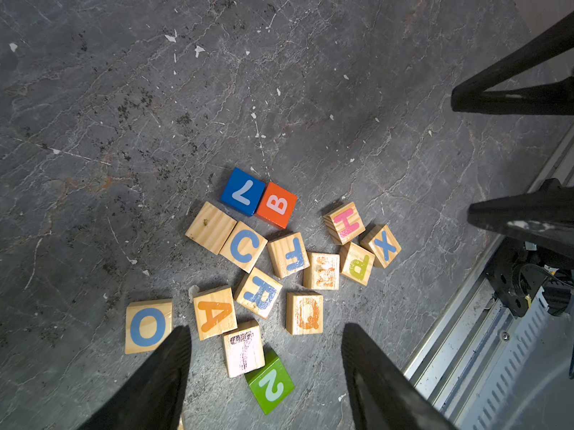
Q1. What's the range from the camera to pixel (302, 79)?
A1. 24.5 cm

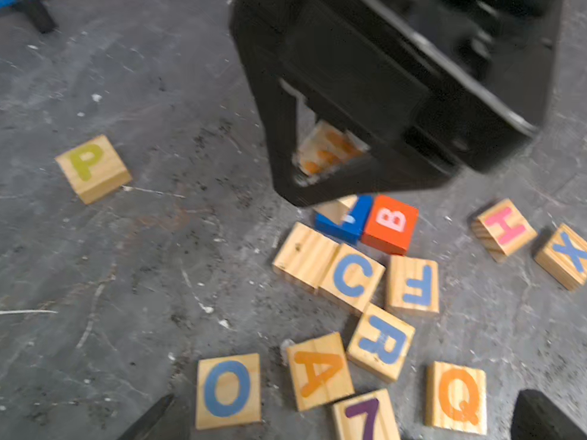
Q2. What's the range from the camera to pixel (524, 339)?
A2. 23.2 cm

